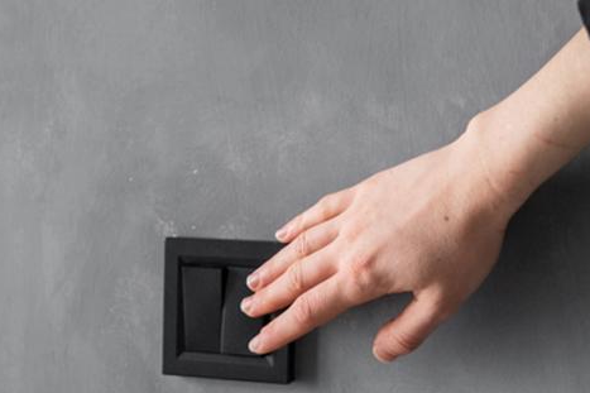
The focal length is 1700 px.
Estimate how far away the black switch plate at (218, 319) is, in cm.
97.0
